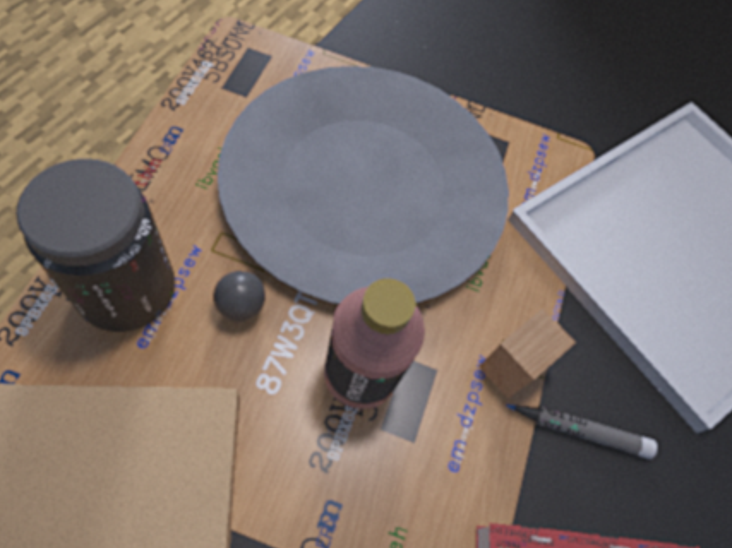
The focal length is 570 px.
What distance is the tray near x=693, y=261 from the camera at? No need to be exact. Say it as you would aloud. Fifty-three centimetres
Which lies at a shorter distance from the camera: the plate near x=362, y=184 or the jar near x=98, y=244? The jar
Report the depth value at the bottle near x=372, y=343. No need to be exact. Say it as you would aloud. Thirty-four centimetres
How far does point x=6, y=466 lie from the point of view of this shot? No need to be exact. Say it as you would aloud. Thirty-five centimetres
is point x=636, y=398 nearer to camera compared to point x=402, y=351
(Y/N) N
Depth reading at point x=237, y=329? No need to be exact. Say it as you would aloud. Forty-five centimetres
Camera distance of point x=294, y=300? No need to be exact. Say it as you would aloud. Forty-six centimetres
